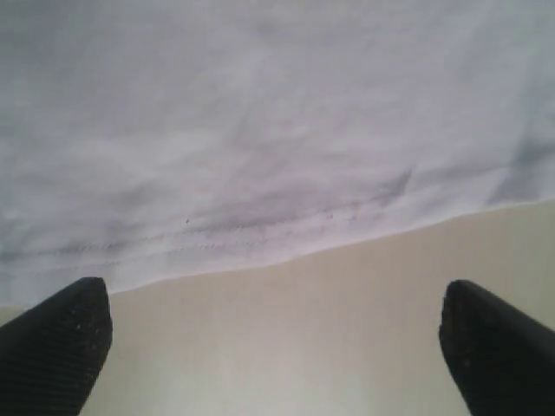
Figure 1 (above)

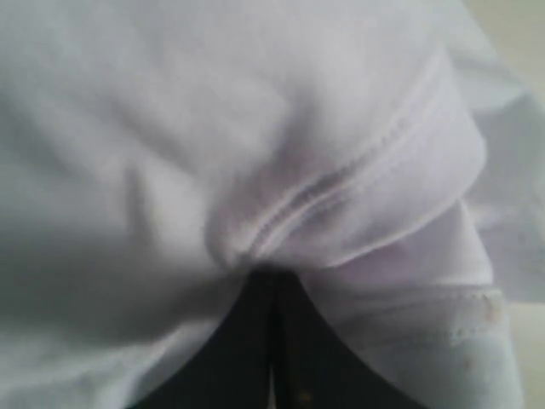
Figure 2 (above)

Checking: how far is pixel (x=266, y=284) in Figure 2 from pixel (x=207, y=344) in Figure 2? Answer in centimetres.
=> 3.0
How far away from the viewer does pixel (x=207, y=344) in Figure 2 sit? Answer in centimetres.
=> 8.0
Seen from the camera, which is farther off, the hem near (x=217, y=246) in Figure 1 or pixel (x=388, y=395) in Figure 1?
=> pixel (x=388, y=395) in Figure 1
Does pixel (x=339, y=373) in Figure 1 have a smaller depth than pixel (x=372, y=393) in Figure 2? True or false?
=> false
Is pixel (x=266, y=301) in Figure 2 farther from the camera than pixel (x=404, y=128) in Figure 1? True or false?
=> false
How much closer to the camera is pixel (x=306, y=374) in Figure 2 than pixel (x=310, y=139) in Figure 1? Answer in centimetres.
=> 11.7
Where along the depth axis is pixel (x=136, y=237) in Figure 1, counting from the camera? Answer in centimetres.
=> 18.3
